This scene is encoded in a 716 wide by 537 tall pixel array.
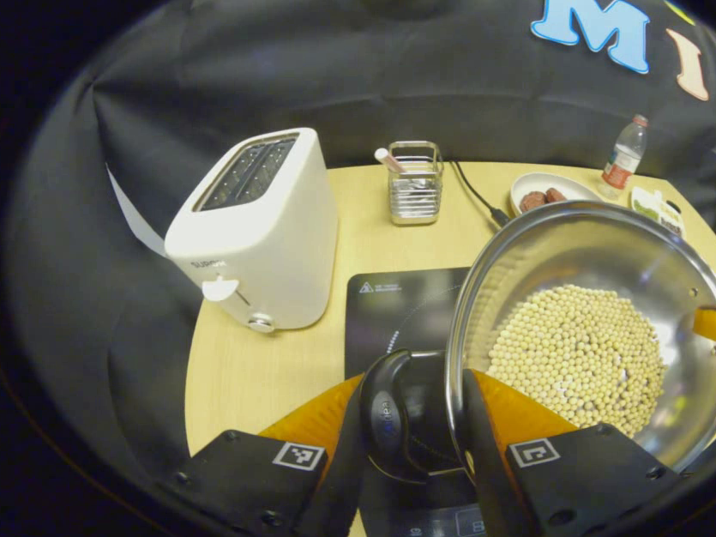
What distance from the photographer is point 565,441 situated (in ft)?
0.17

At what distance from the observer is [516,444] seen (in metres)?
0.06

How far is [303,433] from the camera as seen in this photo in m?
0.09

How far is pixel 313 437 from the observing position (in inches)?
3.39
